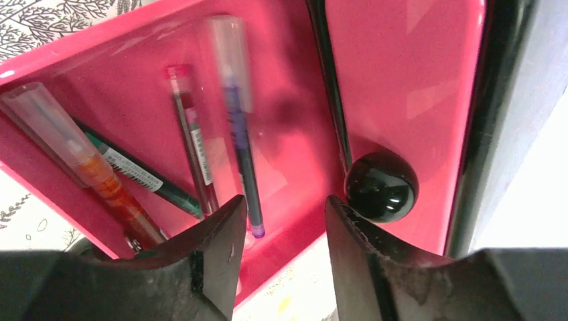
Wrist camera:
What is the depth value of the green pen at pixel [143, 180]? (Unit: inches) About 5.2 inches.
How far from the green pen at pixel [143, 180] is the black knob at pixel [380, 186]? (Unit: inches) About 4.1 inches.
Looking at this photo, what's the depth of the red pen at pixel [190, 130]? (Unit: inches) About 5.5 inches.
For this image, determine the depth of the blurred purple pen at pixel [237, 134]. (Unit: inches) About 6.0 inches.
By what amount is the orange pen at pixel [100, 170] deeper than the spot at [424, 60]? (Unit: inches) About 1.1 inches.
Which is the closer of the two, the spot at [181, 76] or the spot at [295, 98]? The spot at [181, 76].
